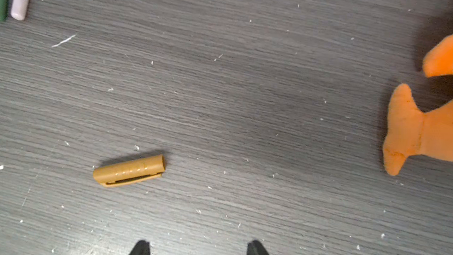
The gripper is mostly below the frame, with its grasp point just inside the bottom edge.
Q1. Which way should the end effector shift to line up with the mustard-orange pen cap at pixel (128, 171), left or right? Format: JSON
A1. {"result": "left"}

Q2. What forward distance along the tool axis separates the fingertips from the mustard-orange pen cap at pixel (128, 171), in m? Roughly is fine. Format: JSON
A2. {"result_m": 0.09}

